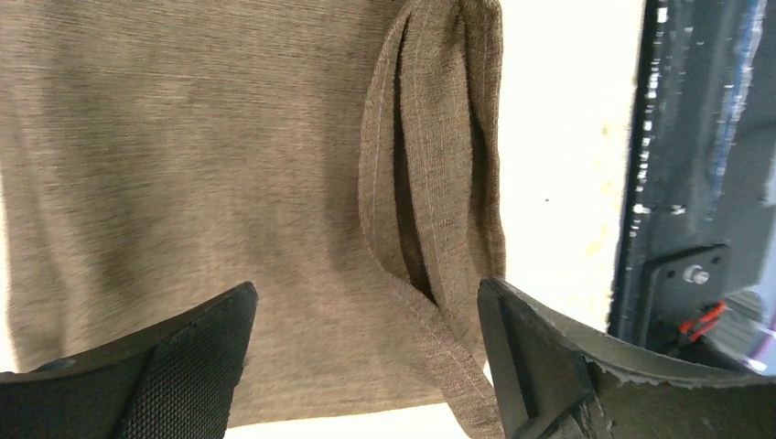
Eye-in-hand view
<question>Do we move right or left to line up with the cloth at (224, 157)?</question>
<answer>left</answer>
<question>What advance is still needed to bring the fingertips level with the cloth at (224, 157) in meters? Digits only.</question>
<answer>0.046</answer>
